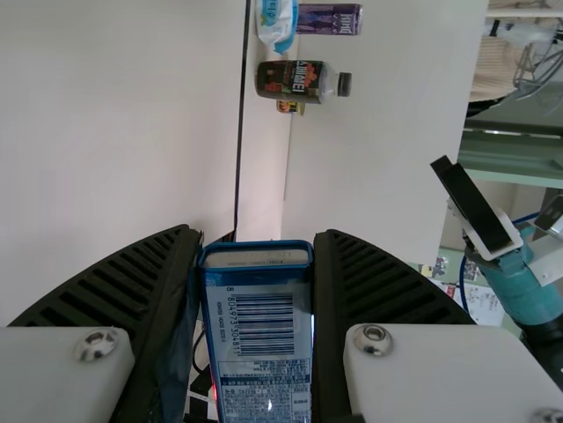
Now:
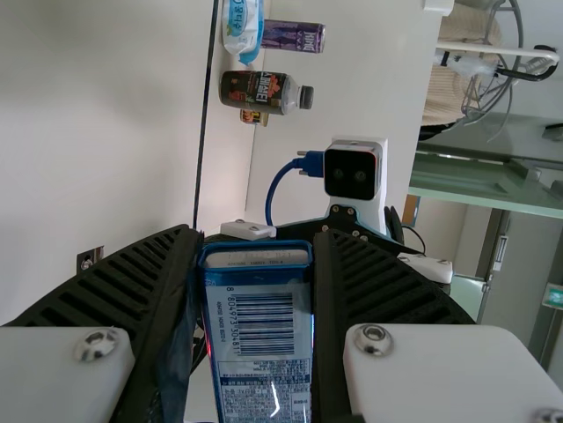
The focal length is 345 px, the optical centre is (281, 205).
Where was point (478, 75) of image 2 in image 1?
[533, 43]
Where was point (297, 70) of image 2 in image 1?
[334, 56]
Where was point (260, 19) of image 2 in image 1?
[294, 5]
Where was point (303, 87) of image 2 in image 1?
[341, 74]
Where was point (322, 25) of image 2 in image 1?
[359, 6]
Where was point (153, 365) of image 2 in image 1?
on the gripper
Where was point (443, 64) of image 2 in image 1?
[493, 34]
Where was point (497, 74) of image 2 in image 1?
[556, 40]
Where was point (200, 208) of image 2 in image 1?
[240, 202]
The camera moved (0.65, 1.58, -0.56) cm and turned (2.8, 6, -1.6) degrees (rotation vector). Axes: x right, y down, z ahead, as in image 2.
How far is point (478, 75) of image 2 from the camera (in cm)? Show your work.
In image 1: (533, 43)
Lens distortion: small
Corrected for the turn = (533, 43) rotated by (-2.8, -6, 1.6) degrees = (481, 79)
Parallax in y = 79 − 75 = 4 px, too small to triangulate
Depth ≈ 110.4 cm
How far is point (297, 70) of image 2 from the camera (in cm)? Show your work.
In image 1: (334, 56)
Lens distortion: small
Corrected for the turn = (334, 56) rotated by (-2.8, -6, 1.6) degrees = (301, 78)
Parallax in y = 78 − 70 = 8 px, too small to triangulate
Depth ≈ 80.1 cm
